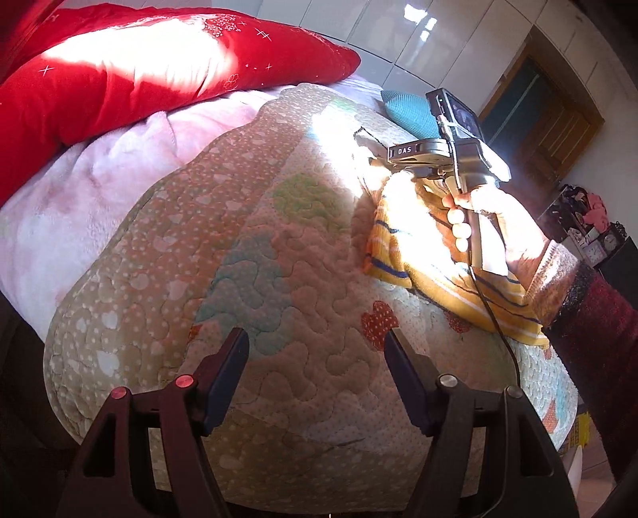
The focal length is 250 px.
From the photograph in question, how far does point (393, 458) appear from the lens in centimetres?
12.8

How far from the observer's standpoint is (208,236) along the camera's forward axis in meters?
0.169

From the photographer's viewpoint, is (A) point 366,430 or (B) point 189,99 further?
(B) point 189,99

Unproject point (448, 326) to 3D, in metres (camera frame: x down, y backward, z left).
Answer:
(0.061, -0.217, -0.134)

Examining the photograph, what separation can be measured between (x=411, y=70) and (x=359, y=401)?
7.434 ft

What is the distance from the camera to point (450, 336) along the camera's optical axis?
209 mm

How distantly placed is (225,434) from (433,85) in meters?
2.373

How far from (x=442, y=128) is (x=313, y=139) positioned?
0.640ft

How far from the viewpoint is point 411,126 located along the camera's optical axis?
1.833 ft

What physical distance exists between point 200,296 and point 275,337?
0.053 m

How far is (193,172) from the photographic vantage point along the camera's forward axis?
0.207m

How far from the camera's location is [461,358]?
0.197 metres

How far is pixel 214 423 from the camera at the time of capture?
0.063 meters

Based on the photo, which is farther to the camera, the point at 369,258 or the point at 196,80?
the point at 196,80

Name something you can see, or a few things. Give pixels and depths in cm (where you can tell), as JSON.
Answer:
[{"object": "dark shelf", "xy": [598, 235]}, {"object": "red pillow", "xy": [159, 71]}, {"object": "pink blanket", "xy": [80, 207]}, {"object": "sweater", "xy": [450, 279], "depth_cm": 22.1}]

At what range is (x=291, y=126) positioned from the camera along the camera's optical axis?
341 mm

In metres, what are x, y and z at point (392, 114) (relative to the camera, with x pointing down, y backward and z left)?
(-0.408, -0.548, -0.207)

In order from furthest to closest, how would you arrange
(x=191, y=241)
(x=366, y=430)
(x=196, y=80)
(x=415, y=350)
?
(x=196, y=80) > (x=415, y=350) > (x=191, y=241) > (x=366, y=430)
